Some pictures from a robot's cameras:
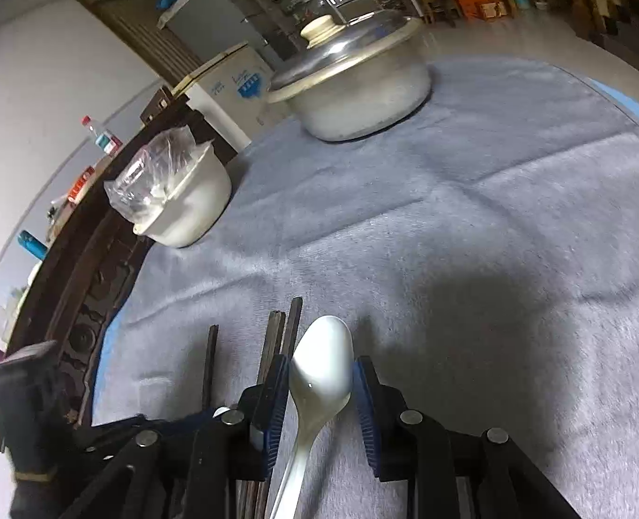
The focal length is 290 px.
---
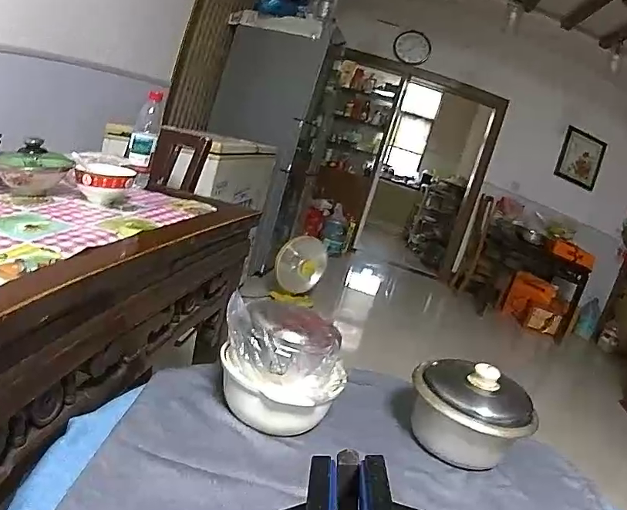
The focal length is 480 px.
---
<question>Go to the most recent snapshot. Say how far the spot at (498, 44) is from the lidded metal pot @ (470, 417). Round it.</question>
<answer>approximately 4.66 m</answer>
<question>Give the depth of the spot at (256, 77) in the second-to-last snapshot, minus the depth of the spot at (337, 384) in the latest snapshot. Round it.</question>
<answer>1.19 m</answer>
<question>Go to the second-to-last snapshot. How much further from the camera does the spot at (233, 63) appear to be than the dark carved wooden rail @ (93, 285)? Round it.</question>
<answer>approximately 1.18 m</answer>
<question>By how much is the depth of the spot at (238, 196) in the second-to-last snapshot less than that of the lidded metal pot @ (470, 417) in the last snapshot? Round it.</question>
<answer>0.21 m</answer>
